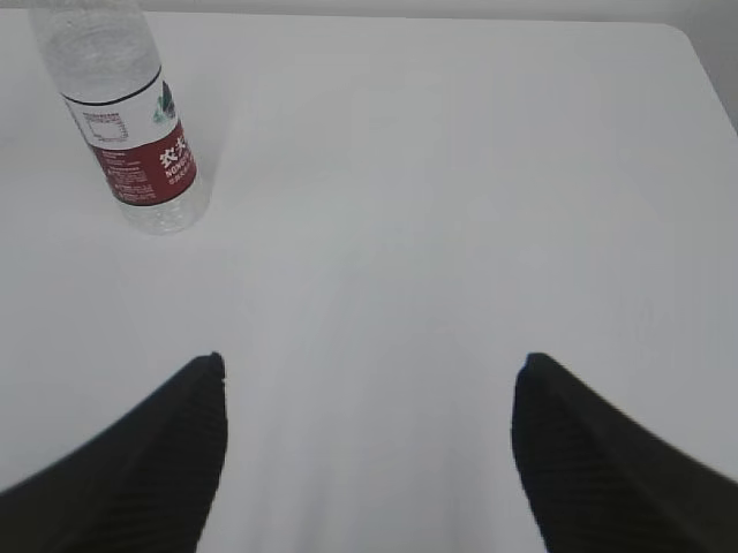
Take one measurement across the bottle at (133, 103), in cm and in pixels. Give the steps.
Actual size ≈ 5.9 cm
Edges: (77, 126), (169, 90)
Size in the image = sqrt((169 - 77)^2 + (126 - 90)^2) = 99 px
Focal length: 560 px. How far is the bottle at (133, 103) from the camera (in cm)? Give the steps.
Depth = focal length * actual size / size in the image = 560 * 5.9 / 99 = 33.4 cm
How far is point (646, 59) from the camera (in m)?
0.56
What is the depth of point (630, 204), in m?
0.44
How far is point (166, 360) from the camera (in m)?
0.36
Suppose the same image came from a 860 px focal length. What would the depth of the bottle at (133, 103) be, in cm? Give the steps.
Depth = focal length * actual size / size in the image = 860 * 5.9 / 99 = 51.3 cm
